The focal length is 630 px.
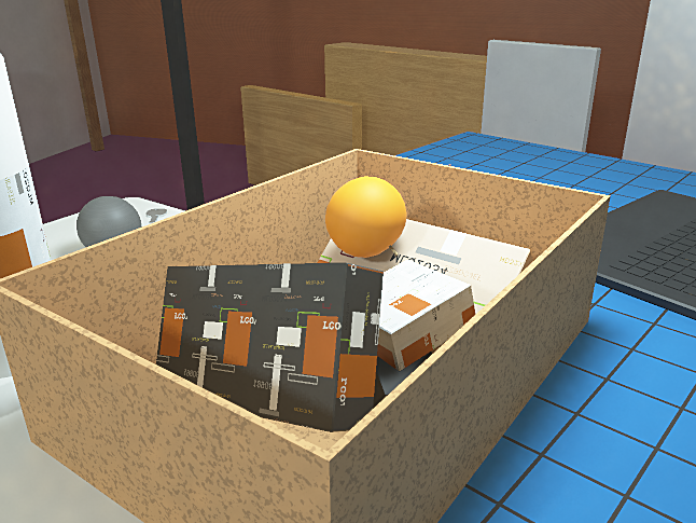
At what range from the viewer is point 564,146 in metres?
2.012

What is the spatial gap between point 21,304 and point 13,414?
0.464ft

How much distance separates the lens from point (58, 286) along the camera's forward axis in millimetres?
418

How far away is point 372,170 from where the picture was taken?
2.139ft

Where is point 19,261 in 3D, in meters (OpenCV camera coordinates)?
(-0.246, 0.000, 0.481)

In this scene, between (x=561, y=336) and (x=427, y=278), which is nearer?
(x=427, y=278)

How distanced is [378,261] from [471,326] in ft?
0.768

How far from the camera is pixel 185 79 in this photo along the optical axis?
2104 mm

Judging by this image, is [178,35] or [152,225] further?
[178,35]

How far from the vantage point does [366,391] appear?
1.173 ft

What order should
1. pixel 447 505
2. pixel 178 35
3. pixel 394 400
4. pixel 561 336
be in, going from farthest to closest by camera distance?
pixel 178 35, pixel 561 336, pixel 447 505, pixel 394 400

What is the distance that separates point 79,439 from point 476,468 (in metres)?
0.246

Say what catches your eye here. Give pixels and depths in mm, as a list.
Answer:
- box [419,312]: 423 mm
- laptop [695,256]: 665 mm
- ball [106,220]: 669 mm

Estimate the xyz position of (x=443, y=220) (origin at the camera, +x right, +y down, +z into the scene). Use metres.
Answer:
(0.094, -0.040, 0.621)

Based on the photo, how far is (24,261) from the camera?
0.484 meters

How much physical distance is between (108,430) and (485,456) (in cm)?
23.3

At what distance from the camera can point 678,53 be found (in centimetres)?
138.9

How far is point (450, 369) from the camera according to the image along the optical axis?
0.322m
